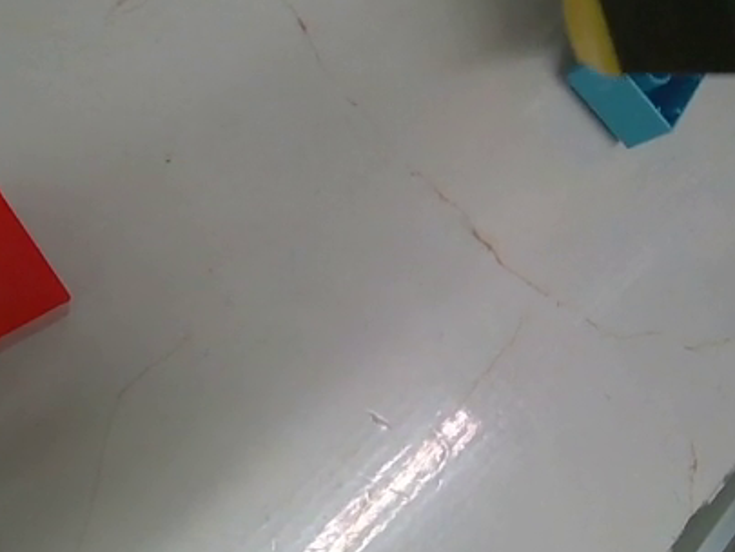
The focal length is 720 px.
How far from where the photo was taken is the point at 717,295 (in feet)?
0.787

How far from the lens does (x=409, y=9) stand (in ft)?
0.672

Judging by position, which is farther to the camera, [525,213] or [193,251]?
[525,213]

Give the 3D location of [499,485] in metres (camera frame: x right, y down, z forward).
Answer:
(0.038, 0.059, 0.197)

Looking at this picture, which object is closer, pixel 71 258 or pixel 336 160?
pixel 71 258

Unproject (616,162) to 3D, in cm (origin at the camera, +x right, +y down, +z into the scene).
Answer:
(8.0, -3.7, 22.8)

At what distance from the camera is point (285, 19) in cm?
19.0

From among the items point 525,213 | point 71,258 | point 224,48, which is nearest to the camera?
point 71,258

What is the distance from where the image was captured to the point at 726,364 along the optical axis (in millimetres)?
238

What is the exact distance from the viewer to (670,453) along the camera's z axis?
223mm

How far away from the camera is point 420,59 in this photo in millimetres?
204

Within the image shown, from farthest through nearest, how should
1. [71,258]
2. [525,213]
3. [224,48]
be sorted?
[525,213] → [224,48] → [71,258]

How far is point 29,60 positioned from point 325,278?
8.1 centimetres

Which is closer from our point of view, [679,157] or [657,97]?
[657,97]

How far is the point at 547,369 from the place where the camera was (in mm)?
208

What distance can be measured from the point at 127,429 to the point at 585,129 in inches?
6.29

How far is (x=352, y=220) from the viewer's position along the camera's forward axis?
190 millimetres

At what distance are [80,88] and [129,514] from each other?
0.096m

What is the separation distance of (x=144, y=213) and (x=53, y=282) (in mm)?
42

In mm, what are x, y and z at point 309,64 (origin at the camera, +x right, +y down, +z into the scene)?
(-15, -54, 191)

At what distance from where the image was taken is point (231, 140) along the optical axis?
18.0 cm

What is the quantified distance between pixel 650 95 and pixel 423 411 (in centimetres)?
11.9

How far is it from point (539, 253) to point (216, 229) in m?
0.095
